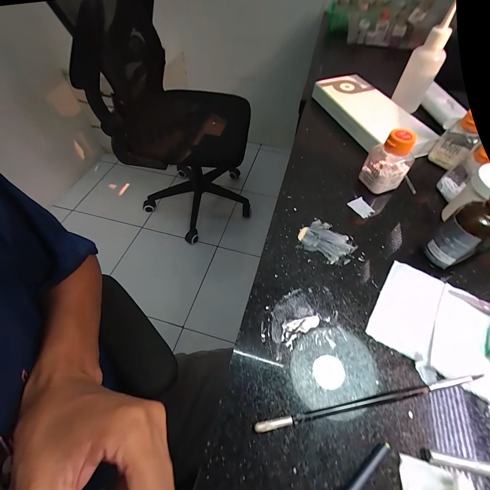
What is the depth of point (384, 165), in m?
0.30
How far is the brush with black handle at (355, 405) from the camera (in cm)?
19.8
